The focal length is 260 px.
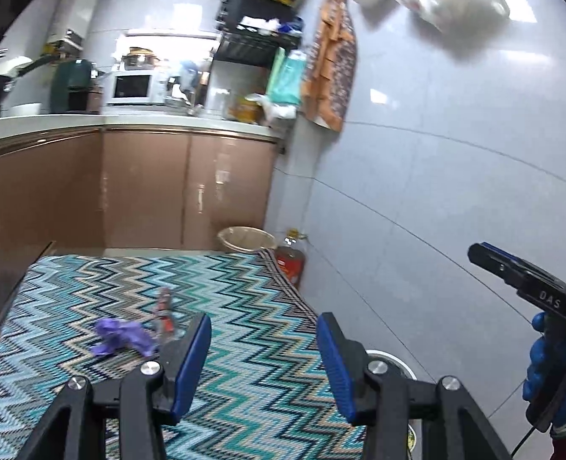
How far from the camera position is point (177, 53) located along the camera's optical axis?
1453 mm

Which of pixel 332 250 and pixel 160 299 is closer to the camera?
pixel 160 299

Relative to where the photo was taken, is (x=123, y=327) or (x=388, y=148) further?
(x=388, y=148)

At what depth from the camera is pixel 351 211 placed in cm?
99.7

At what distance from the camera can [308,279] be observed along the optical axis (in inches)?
50.67

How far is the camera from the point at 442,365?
1.781ft

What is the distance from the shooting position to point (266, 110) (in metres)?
1.18

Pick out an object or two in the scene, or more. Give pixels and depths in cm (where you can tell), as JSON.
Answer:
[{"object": "reddish clear wrapper", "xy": [163, 312]}, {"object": "zigzag-patterned tablecloth", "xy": [250, 388], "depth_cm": 30.4}]

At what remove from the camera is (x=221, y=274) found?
1.809 feet

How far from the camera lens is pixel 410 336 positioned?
2.198ft

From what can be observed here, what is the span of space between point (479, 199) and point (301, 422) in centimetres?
60.8

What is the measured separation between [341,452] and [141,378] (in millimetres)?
303

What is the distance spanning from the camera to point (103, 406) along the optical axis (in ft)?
0.17

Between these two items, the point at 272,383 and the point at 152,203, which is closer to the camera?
the point at 272,383

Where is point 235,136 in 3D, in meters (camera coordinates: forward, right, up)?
(1.247, -0.232, 0.480)

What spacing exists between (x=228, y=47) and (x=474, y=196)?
4.756ft

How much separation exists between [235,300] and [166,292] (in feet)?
0.46

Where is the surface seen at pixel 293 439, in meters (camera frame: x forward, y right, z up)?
(0.239, 0.018, -0.251)
